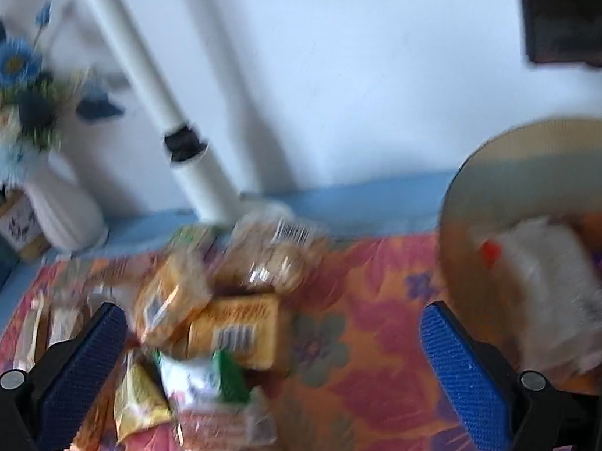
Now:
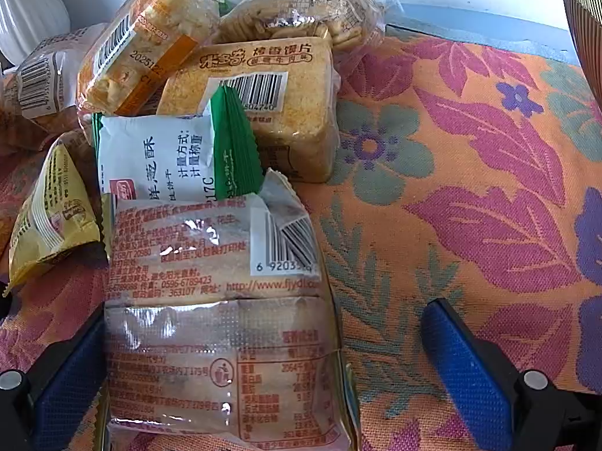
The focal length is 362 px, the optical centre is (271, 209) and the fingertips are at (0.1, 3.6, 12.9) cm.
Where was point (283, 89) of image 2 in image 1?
[254, 337]
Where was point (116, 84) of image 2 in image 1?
[161, 331]
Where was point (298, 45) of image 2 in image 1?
[260, 304]
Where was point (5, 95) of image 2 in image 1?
[85, 318]
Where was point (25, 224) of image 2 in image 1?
[124, 408]
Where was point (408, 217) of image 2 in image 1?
[329, 394]
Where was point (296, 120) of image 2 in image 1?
[262, 356]
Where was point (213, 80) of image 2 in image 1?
[215, 330]
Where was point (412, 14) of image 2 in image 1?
[357, 208]
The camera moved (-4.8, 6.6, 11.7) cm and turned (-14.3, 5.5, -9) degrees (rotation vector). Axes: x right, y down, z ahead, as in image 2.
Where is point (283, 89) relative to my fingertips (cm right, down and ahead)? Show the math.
In image 1: (254, 337)
Lens distortion: too large to triangulate
Depth by eye ≈ 12.6 cm
Right of the camera = (x - centre x) · depth / focal length = (283 - 271) · 12.6 / 362 = 0.4 cm
Down from the camera = (y - centre y) · depth / focal length = (89 - 209) · 12.6 / 362 = -4.2 cm
Offset = (right, down, depth) - fingertips = (0.4, -4.2, 12.6) - (0.1, 3.6, 12.9) = (0.3, -7.8, -0.3) cm
Between the fingers? no
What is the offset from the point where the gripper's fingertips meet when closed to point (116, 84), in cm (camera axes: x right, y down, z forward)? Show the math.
In image 1: (161, 331)
Lens distortion: too large to triangulate
Depth by eye ≈ 14.0 cm
Right of the camera ≈ -6.7 cm
Down from the camera ≈ -5.4 cm
Offset = (right, down, depth) - fingertips = (-6.7, -5.4, 14.0) - (0.1, 3.6, 12.9) = (-6.8, -9.0, 1.1) cm
Between the fingers? no
